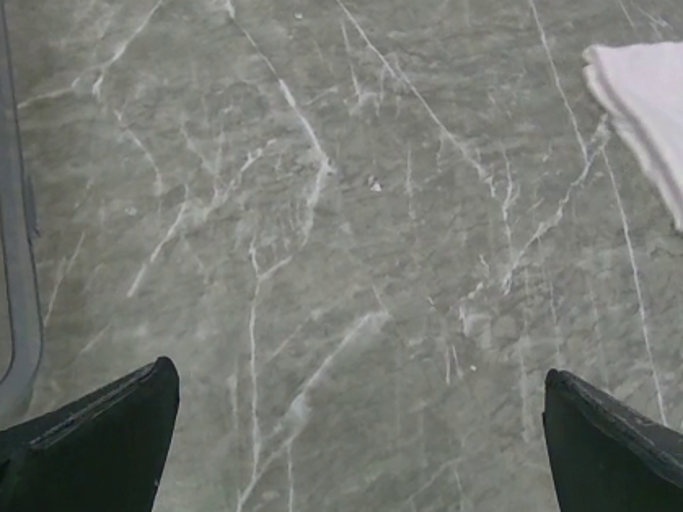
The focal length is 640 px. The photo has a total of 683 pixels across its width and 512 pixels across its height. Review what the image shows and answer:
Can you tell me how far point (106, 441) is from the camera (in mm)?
114

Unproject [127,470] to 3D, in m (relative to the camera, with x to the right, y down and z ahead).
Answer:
(-0.041, 0.041, 0.122)

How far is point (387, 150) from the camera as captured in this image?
517 millimetres

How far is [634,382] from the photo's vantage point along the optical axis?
43.7 cm

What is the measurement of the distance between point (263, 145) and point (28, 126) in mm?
165

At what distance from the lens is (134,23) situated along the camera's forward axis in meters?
0.548

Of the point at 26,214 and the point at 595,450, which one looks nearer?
the point at 595,450

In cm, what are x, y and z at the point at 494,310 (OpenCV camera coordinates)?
(11.0, 3.9, 45.1)

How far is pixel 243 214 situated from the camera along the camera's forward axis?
1.518 ft

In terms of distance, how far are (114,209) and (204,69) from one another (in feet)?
0.498

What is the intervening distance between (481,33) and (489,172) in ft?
0.567

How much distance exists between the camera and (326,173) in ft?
1.622

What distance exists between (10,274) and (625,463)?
30.4 cm

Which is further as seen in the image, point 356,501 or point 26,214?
point 356,501

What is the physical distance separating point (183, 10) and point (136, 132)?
14.3 centimetres

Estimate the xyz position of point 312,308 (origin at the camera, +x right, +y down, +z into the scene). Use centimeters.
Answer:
(-1.9, 3.6, 43.0)

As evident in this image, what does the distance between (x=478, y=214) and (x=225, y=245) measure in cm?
19.5

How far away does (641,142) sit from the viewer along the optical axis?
57.5 cm

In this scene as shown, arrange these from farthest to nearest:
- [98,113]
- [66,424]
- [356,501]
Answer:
[98,113]
[356,501]
[66,424]

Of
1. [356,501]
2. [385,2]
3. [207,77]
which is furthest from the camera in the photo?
[385,2]

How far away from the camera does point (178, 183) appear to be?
0.468 m

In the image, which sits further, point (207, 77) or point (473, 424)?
point (207, 77)

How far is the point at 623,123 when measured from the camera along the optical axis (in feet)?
1.921
